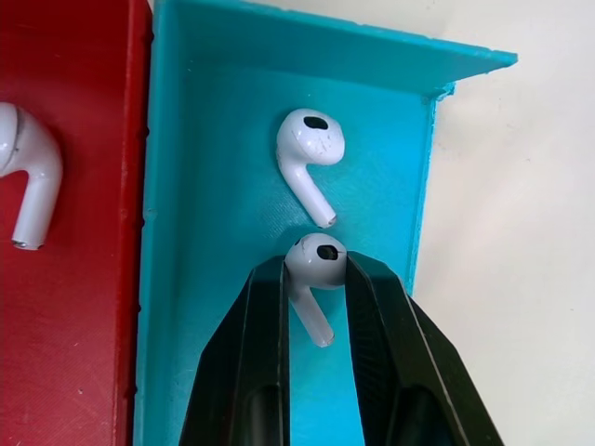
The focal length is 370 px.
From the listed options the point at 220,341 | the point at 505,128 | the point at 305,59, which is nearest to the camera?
the point at 220,341

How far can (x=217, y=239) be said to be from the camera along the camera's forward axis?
0.112 m

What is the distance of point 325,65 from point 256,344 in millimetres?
77

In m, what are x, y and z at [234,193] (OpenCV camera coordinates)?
(-0.018, -0.009, 0.113)

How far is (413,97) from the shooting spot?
4.79 inches

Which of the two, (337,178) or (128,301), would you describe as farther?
(337,178)

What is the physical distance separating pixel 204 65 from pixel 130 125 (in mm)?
35

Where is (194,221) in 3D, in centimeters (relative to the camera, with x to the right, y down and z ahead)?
(-3.0, 0.0, 11.1)

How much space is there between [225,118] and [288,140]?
0.019m

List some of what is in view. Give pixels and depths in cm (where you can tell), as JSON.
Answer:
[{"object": "blue tray", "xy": [224, 233], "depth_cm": 11.3}, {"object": "earbud", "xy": [315, 263], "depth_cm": 9.2}, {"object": "red tray", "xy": [85, 280]}]

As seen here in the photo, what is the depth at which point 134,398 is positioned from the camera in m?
0.091

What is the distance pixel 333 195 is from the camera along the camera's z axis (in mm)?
119

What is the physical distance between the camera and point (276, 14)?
0.241 ft

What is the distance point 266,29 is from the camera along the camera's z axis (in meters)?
0.078

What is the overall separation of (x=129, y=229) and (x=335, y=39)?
0.064 m

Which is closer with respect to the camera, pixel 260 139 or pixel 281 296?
pixel 281 296

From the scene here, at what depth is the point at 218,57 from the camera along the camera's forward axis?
0.096 meters

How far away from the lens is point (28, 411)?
11.8 cm
